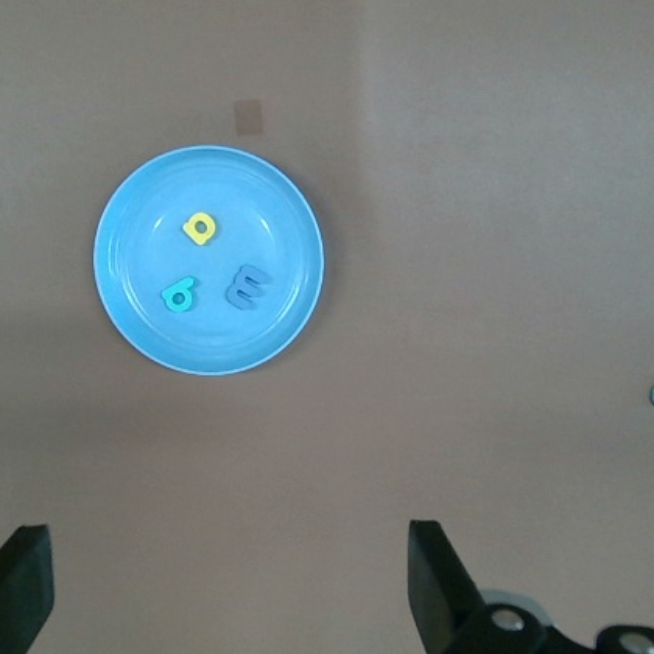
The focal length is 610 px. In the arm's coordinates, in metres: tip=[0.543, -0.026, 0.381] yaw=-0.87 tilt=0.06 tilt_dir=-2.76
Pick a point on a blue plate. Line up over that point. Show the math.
Blue plate: at (209, 256)
Spot straight below the gripper: (268, 313)
Gap right in the picture ~ -0.051 m
Gap up in the picture ~ 0.052 m
Picture right, in the arm's axes = (cos(yaw), sin(yaw)) = (cos(-0.87), sin(-0.87)) = (0.645, -0.764)
Picture up, in the arm's axes = (-sin(yaw), cos(yaw)) = (0.764, 0.645)
Move = gap right * picture right + gap up * picture up = -0.051 * (0.645, -0.764) + 0.052 * (0.764, 0.645) = (0.007, 0.073) m
Target = tip + move = (0.543, -0.026) + (0.007, 0.073) = (0.550, 0.047) m
Distance to move = sqrt(0.007**2 + 0.073**2) = 0.073 m
Lined up already (within 0.02 m)? 0.073 >= 0.02, so no
